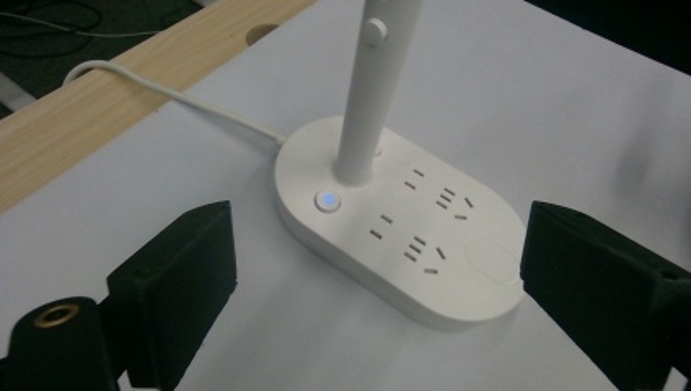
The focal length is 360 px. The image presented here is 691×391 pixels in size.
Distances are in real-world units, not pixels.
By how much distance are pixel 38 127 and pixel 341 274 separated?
0.269 meters

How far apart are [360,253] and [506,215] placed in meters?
0.102

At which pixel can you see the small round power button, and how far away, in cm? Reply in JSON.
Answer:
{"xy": [328, 201], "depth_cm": 21.9}

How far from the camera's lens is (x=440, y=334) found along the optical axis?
0.219m

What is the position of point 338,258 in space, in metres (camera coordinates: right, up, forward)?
(-0.005, -0.039, 0.219)

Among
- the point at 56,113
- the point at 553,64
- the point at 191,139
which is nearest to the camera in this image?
the point at 191,139

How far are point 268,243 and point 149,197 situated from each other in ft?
0.290

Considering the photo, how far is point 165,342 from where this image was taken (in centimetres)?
6.6

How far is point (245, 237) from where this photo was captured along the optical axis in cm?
23.5

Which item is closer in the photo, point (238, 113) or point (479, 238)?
point (479, 238)

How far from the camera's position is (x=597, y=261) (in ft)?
0.239

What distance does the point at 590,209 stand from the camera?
0.283 metres

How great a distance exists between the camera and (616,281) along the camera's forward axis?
6.9cm

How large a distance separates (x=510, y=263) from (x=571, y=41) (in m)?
0.320

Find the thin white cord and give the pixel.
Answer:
(173, 93)

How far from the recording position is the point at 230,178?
256 mm

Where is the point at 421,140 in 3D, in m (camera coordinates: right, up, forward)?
(0.063, 0.046, 0.296)

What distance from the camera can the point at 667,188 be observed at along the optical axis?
304mm

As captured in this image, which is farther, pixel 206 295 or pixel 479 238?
pixel 479 238

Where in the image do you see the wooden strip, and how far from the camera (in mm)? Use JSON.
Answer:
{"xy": [90, 123], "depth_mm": 289}
